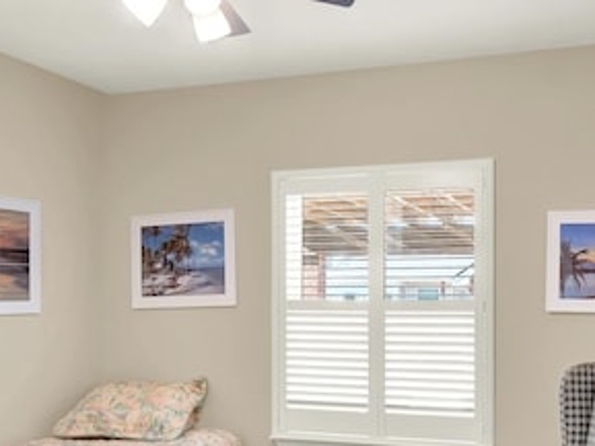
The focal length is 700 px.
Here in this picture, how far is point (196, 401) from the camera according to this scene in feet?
13.3

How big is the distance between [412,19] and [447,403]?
1.93m

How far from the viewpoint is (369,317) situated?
3.78m

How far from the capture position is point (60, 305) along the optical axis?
4.29 m

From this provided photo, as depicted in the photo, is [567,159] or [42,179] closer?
[567,159]

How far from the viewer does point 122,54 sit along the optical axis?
3.91m

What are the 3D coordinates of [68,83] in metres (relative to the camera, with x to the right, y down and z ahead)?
(-1.31, -0.81, 4.44)

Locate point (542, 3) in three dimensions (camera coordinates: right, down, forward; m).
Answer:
(1.06, -0.95, 2.95)

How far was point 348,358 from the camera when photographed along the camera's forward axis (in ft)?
12.5

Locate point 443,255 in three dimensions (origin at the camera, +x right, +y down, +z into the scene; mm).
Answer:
(784, 176, 3638)

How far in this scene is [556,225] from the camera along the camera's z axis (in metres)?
3.38

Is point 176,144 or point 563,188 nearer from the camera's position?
point 563,188

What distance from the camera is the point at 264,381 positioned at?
405 cm

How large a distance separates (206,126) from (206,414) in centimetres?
172

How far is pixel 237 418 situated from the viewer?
409 cm

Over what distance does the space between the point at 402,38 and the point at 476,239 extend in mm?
1083

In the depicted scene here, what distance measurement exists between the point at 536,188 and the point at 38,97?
2.80 m

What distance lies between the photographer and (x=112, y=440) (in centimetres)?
387

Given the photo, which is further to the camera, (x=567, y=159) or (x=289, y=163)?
(x=289, y=163)

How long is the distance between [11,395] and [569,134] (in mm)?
3236

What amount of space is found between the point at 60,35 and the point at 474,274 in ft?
7.78
